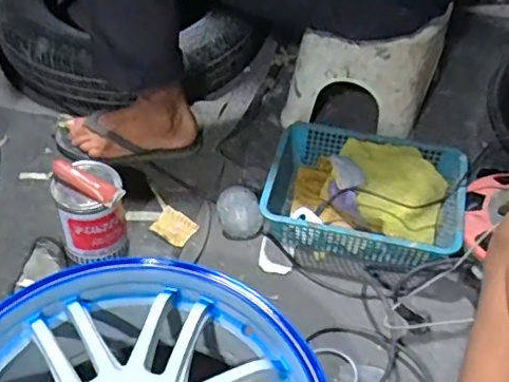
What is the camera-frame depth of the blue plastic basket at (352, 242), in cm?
96.8
